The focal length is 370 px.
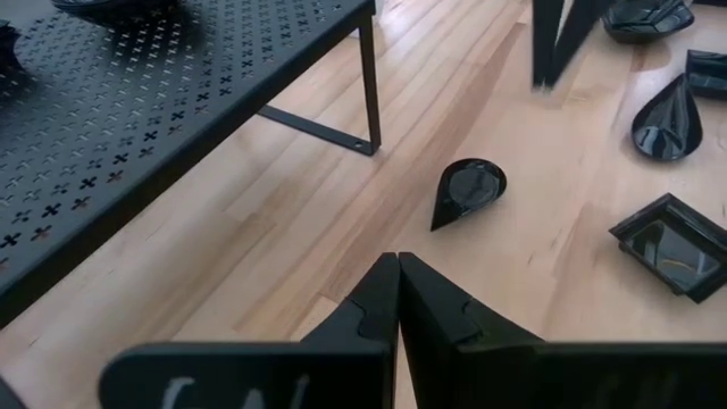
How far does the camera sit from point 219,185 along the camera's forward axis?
13.04 inches

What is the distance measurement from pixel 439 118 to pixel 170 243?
10.43 inches

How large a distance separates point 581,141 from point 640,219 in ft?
0.314

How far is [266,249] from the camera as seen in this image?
28.5 centimetres

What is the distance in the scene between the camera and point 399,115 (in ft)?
1.211

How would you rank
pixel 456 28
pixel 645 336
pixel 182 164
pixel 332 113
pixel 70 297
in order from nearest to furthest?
pixel 182 164 → pixel 645 336 → pixel 70 297 → pixel 332 113 → pixel 456 28

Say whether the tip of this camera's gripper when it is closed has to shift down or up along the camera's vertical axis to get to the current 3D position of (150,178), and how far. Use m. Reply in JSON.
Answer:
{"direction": "up", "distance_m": 0.031}

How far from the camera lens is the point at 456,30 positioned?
46.1cm

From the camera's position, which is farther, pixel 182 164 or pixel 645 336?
pixel 645 336

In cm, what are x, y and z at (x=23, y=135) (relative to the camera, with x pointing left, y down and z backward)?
(16.7, -3.5, -17.7)

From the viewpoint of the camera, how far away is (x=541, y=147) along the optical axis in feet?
1.063

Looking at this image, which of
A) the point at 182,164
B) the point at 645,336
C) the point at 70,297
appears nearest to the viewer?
the point at 182,164

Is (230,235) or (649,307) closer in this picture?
(649,307)

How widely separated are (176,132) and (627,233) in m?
0.285

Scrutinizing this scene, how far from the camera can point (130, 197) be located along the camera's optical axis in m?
0.147

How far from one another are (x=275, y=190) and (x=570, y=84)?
0.314m

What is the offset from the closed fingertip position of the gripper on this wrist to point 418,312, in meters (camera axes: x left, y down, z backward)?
(-0.001, 0.003, 0.032)

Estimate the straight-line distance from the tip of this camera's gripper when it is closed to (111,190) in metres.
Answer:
0.121

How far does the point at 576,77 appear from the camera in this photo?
379 millimetres

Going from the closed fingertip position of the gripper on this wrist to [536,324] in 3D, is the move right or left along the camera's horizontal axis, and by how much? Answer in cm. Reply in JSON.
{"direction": "right", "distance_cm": 9.8}

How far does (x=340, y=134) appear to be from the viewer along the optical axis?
1.169 feet

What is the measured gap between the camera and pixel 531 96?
0.368 m

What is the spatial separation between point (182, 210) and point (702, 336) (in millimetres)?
381

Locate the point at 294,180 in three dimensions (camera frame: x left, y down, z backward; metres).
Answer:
(0.064, -0.025, -0.328)

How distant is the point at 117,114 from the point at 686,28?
1.838 ft

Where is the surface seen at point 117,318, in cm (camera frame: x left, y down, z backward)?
(17.8, 7.9, -26.0)

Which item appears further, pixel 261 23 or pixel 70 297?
pixel 70 297
